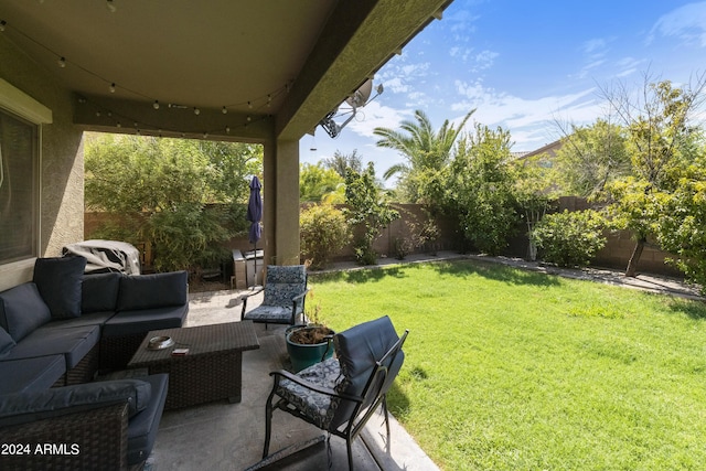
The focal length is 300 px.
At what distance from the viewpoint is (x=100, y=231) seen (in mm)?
6500

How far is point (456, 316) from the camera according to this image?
15.9 feet

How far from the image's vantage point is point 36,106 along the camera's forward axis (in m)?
3.75

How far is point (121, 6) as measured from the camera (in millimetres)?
2699

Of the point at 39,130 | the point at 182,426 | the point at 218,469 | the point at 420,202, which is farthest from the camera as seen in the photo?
the point at 420,202

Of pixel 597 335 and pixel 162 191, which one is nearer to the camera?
pixel 597 335

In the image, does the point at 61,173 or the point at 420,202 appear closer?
the point at 61,173

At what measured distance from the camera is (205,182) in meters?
7.27

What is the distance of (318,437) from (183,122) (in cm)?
548

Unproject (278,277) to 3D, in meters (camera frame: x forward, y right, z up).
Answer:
(4.56, -1.13, -0.63)

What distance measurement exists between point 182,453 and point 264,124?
17.4ft

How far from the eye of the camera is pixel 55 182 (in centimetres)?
440

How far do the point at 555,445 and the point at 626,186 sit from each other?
23.0ft

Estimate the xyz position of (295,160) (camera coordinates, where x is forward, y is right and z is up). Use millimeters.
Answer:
(5848, -1124, 1455)

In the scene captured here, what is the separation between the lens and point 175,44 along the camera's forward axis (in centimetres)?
332

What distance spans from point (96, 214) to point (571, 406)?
8.91 meters

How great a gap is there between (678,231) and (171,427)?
836cm

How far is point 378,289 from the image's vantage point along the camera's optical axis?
6.38 metres

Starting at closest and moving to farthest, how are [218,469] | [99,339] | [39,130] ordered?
[218,469] → [99,339] → [39,130]

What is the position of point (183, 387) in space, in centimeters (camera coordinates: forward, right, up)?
(254, -143, -128)

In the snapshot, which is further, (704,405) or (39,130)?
(39,130)

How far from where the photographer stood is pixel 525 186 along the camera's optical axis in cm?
920

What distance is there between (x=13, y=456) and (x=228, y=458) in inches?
45.5
